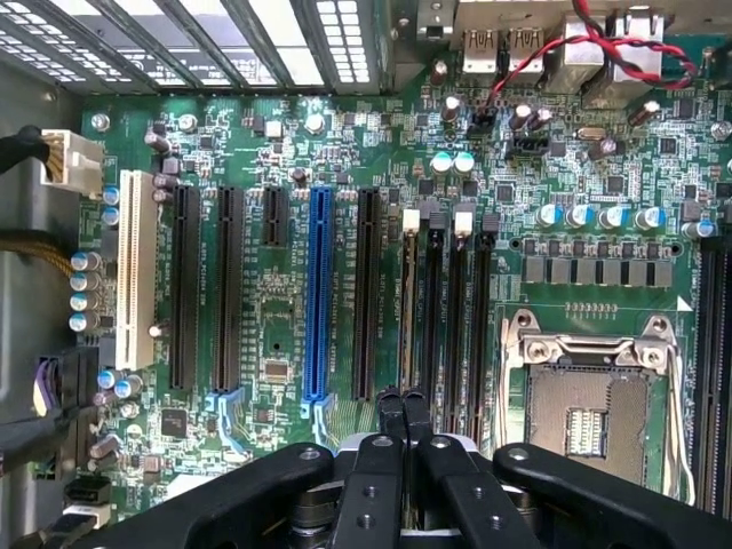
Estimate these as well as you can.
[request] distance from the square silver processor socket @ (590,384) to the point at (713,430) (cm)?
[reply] 5.2 centimetres
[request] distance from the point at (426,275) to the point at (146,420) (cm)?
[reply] 14.5 centimetres
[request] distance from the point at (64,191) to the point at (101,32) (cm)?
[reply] 8.1 centimetres
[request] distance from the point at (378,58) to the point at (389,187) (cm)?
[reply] 5.3 centimetres
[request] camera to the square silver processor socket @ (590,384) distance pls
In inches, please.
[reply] 7.5 inches
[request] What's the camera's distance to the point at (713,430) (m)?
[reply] 0.185 metres
